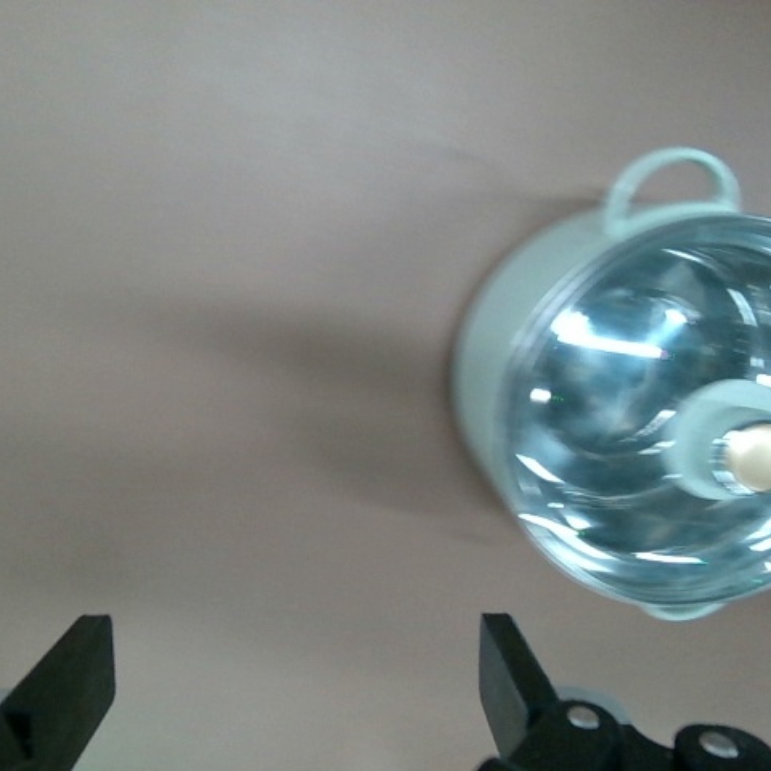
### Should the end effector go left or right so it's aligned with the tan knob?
right

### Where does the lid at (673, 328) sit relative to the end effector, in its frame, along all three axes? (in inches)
8.9 right, 3.2 up and 9.6 forward

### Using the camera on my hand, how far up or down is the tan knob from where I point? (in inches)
0.8 up

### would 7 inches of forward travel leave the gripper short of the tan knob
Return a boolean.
false

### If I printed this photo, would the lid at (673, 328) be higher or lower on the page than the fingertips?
higher

